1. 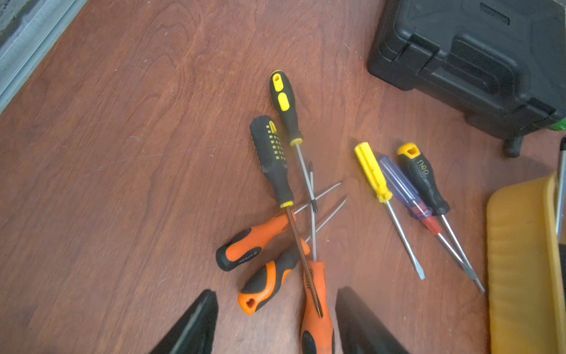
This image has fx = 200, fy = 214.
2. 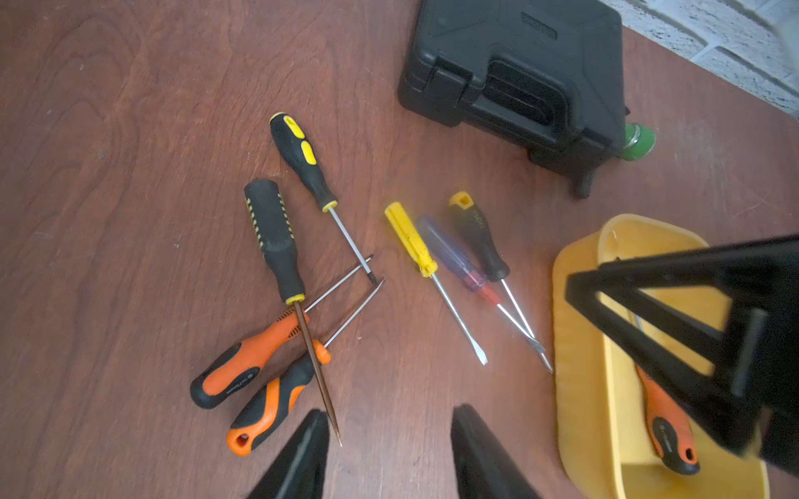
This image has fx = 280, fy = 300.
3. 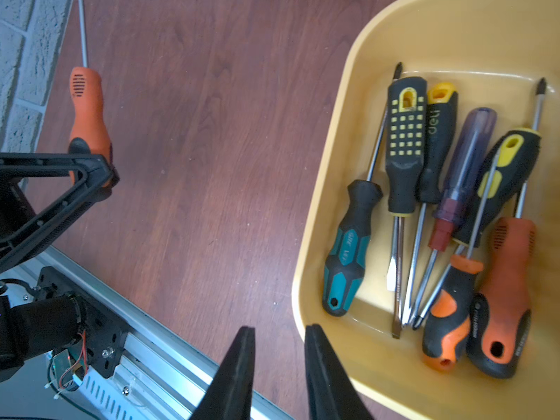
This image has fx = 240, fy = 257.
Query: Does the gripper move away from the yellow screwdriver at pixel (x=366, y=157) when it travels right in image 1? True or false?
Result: false
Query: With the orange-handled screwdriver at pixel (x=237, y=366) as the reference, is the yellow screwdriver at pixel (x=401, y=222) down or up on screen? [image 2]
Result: up
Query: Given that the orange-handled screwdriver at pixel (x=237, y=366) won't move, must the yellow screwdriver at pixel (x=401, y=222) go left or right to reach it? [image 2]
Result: left
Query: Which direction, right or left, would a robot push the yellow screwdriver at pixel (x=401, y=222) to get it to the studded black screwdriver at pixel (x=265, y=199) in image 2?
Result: left
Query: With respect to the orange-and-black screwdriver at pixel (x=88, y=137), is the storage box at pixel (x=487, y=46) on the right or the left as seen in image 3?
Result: right
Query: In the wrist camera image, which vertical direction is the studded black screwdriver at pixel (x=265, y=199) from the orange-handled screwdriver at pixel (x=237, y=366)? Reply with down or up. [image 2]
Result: up
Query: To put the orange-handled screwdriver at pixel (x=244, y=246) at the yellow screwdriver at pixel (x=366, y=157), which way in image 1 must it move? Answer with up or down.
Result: up
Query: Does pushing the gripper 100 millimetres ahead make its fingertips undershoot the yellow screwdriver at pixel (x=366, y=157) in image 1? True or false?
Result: true
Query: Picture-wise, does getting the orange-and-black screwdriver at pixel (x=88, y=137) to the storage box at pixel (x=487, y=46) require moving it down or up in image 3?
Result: up
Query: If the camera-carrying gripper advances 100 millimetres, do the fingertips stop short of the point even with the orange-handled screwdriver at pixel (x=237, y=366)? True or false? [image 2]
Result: false
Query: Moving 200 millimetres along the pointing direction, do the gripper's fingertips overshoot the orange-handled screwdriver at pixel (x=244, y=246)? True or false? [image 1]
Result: true
